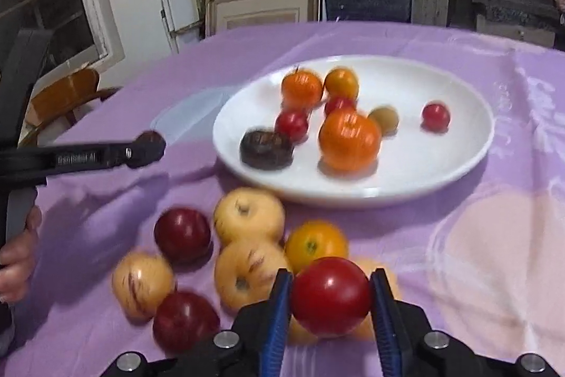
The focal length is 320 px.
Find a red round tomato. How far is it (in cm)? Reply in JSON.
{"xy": [331, 296], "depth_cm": 10.5}
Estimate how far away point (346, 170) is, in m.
0.24
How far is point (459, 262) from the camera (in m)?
0.19
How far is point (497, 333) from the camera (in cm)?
15.3
